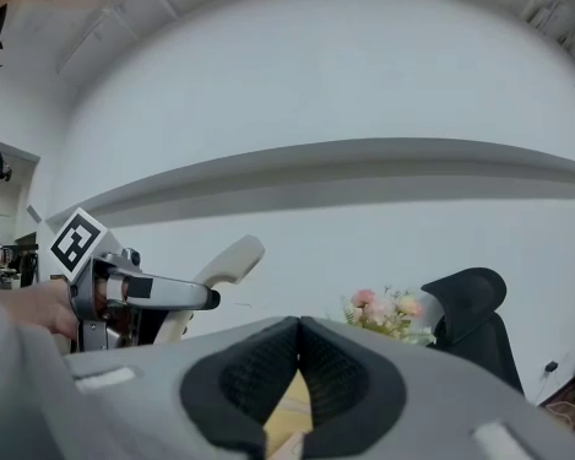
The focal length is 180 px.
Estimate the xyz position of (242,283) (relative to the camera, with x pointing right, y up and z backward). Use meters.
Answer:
(-0.181, -0.214, -0.714)

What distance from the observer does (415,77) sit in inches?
18.78

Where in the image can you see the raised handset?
(228, 264)

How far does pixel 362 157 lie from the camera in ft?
2.022

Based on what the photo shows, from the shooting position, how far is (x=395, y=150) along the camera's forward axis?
1.792 ft

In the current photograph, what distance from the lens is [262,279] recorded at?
2.283ft

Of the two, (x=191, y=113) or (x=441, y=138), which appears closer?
(x=441, y=138)

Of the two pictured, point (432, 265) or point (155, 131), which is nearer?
point (432, 265)

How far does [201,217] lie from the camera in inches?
31.27

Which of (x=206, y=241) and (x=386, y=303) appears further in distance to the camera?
(x=206, y=241)

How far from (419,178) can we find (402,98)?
0.304 m

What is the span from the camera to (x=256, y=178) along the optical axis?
2.462 feet

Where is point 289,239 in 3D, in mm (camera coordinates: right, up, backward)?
(9, -37, -689)

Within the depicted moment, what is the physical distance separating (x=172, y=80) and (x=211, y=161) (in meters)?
0.705

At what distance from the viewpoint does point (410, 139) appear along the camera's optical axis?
47.2cm

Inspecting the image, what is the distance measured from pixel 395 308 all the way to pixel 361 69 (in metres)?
0.791

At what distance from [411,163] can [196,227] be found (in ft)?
3.102

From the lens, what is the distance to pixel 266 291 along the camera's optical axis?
68.7 cm
